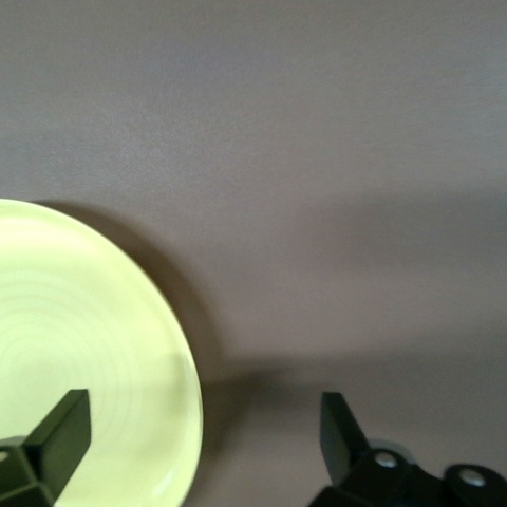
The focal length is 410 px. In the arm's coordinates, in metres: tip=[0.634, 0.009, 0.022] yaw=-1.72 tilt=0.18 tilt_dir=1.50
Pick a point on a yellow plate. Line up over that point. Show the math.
Yellow plate: at (24, 308)
Where the gripper would land: (223, 376)
Error right in the picture ≈ -0.097 m
Error up in the picture ≈ 0.030 m
Picture right, in the arm's axes = (cos(yaw), sin(yaw)) = (cos(-1.72), sin(-1.72)) = (-0.149, -0.989)
Picture up, in the arm's axes = (-sin(yaw), cos(yaw)) = (0.989, -0.149)
Move = error right × picture right + error up × picture up = -0.097 × (-0.149, -0.989) + 0.030 × (0.989, -0.149) = (0.044, 0.091) m
Target = tip + move = (0.634, 0.009) + (0.044, 0.091) = (0.678, 0.100) m
Length of the move = √(0.044² + 0.091²) = 0.101 m
Lined up already (within 0.02 m)? 0.101 ≥ 0.02, so no
